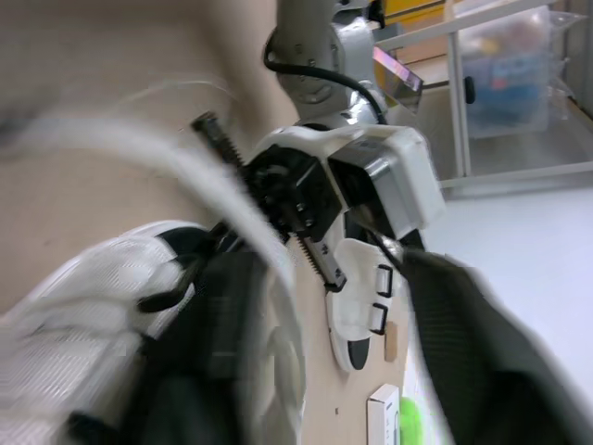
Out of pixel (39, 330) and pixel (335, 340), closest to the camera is pixel (39, 330).
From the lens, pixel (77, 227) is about 0.160 m away.
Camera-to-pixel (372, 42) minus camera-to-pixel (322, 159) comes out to 0.048 m.
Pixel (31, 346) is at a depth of 0.119 m.
